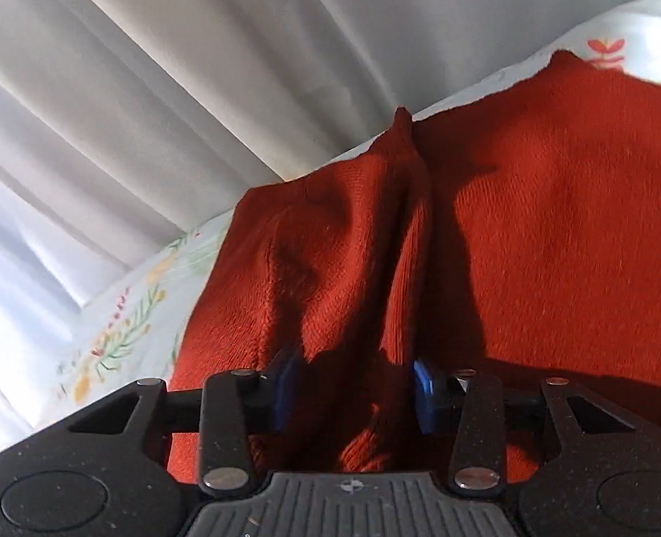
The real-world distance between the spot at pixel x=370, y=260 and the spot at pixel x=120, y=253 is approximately 61.7 cm.
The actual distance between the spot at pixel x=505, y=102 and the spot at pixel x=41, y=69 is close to 49.7 cm.
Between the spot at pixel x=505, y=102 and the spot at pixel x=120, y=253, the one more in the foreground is the spot at pixel x=505, y=102.
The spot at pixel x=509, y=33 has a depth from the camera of 32.0 cm.
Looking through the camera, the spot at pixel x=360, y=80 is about 39.0 cm away.
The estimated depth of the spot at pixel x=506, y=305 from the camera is 13.5 cm.
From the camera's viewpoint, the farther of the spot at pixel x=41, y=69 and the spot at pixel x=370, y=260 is the spot at pixel x=41, y=69.
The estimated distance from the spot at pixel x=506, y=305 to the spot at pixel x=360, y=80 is 32.5 cm.
